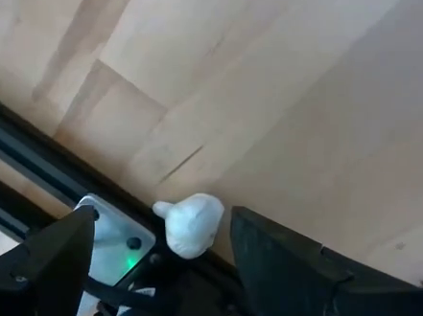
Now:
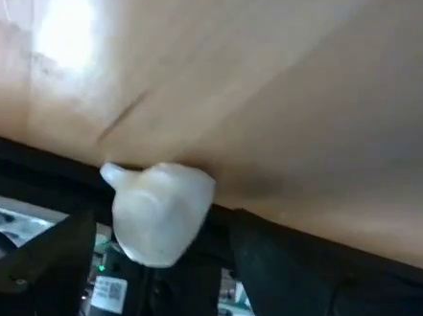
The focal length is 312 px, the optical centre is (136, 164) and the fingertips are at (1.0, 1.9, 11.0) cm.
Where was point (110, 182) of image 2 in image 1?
[160, 214]
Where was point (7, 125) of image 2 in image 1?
[112, 169]
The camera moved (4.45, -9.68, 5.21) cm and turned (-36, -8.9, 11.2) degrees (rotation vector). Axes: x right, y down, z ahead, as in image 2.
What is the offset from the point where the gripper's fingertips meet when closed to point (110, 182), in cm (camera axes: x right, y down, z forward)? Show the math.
In image 1: (160, 214)
Lens distortion: small
With the camera's turn undone = (160, 214) rotated by (36, 8.9, -11.2) degrees = (206, -7)
Disparity in y = -7 − 182 = -189 px
Pixels from centre = -7 − 164 = -171 px
Depth = (focal length × move down − pixels from centre × move ahead) / disparity = (312 × (-9.68) − (-171) × 5.21) / (-189) = (-3020.16 − (-890.91)) / (-189) = -2129.25 / (-189) = 11.3 cm
Right of the camera = (x − centre x) × depth / focal length = (110 − 136) × 11.3 / 312 = -0.9 cm
Down from the camera = (y − centre y) × depth / focal length = (182 − 164) × 11.3 / 312 = 0.7 cm
Offset = (right, down, depth) − fingertips = (-0.9, 0.7, 11.3) − (1.0, 1.9, 11.0) = (-1.9, -1.2, 0.3) cm
Between the fingers? maybe
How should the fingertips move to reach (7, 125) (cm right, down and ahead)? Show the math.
In image 1: (112, 169)
Lens distortion: small
With the camera's turn undone = (112, 169) rotated by (36, 8.9, -11.2) degrees = (141, -53)
Disparity in y = -53 − 125 = -178 px
Pixels from centre = -53 − 164 = -217 px
Depth = (focal length × move down − pixels from centre × move ahead) / disparity = (312 × (-9.68) − (-217) × 5.21) / (-178) = (-3020.16 − (-1130.57)) / (-178) = -1889.59 / (-178) = 10.6 cm
Right of the camera = (x − centre x) × depth / focal length = (7 − 136) × 10.6 / 312 = -4.4 cm
Down from the camera = (y − centre y) × depth / focal length = (125 − 164) × 10.6 / 312 = -1.3 cm
Offset = (right, down, depth) − fingertips = (-4.4, -1.3, 10.6) − (1.0, 1.9, 11.0) = (-5.4, -3.2, -0.4) cm
Between the fingers? no
